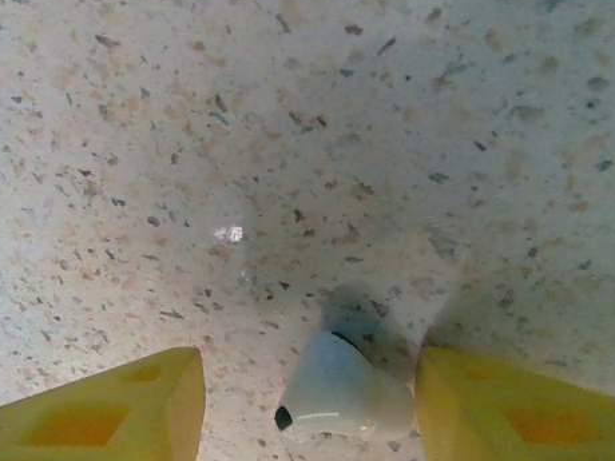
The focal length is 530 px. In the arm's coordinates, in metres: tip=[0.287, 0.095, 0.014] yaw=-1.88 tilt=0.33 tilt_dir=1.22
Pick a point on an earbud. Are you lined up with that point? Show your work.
Earbud: at (342, 394)
Going straight down, the gripper lands at: (309, 373)
Offset right in the picture ≈ 0.008 m
Offset up in the picture ≈ 0.004 m
Picture right, in the arm's axes = (cos(yaw), sin(yaw)) = (cos(-1.88), sin(-1.88)) = (-0.304, -0.953)
Picture up, in the arm's axes = (-sin(yaw), cos(yaw)) = (0.953, -0.304)
Move = offset right × picture right + offset up × picture up = 0.008 × (-0.304, -0.953) + 0.004 × (0.953, -0.304) = (0.001, -0.009) m
Target = tip + move = (0.287, 0.095) + (0.001, -0.009) = (0.288, 0.086) m
Distance to move = √(0.001² + (-0.009)²) = 0.009 m
Lined up (within 0.02 m)? 0.009 < 0.02, so yes
